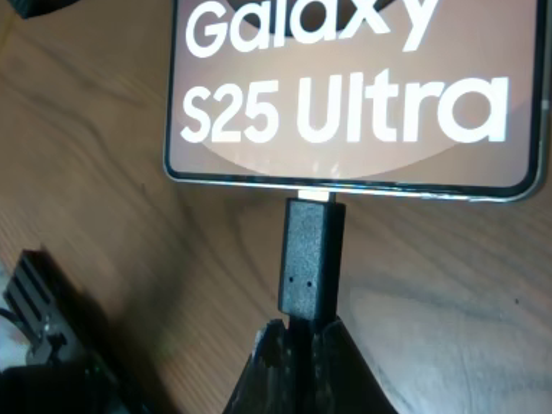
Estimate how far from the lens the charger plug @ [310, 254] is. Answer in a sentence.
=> The charger plug @ [310, 254] lies at roughly 91 mm from the camera.
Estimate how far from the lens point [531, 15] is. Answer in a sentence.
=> Point [531, 15] lies at roughly 68 mm from the camera.
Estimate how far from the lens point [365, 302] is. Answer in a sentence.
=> Point [365, 302] lies at roughly 283 mm from the camera.
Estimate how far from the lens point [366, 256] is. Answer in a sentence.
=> Point [366, 256] lies at roughly 287 mm from the camera.
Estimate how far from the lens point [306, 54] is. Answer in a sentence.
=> Point [306, 54] lies at roughly 87 mm from the camera.
